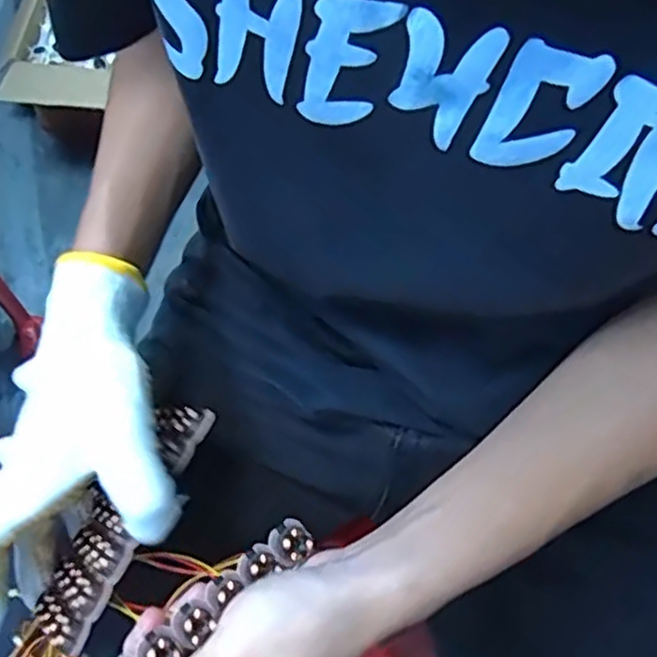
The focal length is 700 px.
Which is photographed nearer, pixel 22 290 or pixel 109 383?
pixel 109 383

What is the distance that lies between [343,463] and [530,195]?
187mm

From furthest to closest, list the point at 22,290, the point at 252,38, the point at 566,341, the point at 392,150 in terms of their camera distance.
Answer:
the point at 22,290 → the point at 566,341 → the point at 392,150 → the point at 252,38

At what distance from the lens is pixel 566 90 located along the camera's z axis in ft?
0.872

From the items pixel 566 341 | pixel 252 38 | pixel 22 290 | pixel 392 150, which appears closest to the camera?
pixel 252 38

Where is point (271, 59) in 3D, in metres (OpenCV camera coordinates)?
(-0.024, -0.105, 0.277)

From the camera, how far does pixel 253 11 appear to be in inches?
10.33

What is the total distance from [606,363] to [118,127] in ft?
0.895

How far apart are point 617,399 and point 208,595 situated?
197mm

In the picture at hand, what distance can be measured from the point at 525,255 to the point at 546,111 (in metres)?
0.066

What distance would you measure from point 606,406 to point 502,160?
11.8cm

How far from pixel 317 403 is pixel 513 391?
10.1 centimetres

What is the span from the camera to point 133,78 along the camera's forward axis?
0.385 m

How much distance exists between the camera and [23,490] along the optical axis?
1.010 feet

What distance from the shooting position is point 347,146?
0.989ft

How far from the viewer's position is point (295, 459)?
398 millimetres

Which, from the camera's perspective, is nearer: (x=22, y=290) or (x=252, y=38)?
(x=252, y=38)

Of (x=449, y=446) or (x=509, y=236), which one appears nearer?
(x=509, y=236)

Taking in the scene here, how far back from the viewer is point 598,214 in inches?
11.30

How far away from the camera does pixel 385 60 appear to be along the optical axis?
27.3 centimetres

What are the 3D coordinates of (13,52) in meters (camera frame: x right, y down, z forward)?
(-0.515, -0.453, 1.079)

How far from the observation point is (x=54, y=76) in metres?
1.076

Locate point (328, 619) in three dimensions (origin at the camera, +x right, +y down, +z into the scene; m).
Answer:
(-0.001, 0.117, 0.281)
